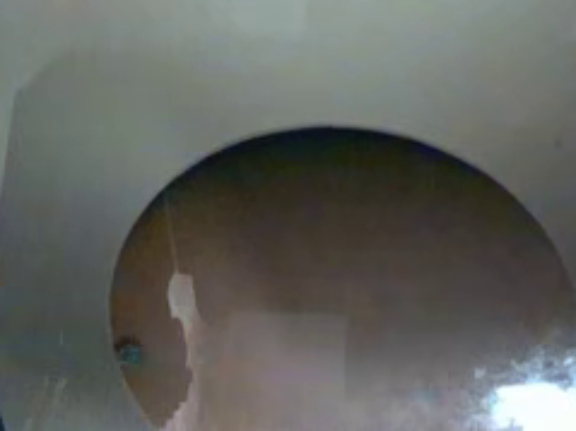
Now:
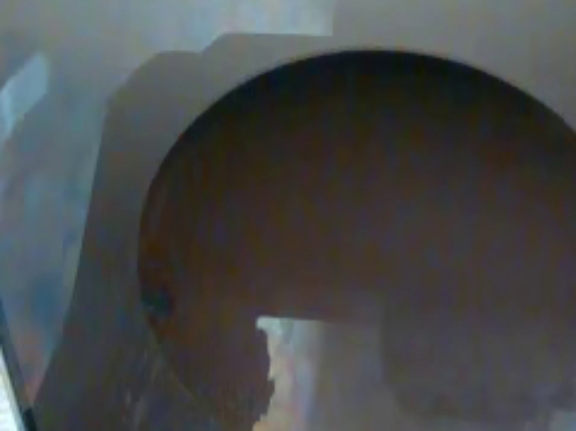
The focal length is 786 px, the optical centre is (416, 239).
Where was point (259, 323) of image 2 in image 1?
moved
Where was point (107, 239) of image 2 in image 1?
moved
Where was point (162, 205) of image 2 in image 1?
moved
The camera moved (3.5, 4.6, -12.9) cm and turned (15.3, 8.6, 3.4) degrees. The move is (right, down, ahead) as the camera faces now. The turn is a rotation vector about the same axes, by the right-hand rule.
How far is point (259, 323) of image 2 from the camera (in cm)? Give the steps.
In image 1: it moved, so can't triangulate
Estimated depth: about 7.6 cm
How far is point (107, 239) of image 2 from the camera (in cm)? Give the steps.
In image 1: it moved, so can't triangulate
Estimated depth: about 7.2 cm
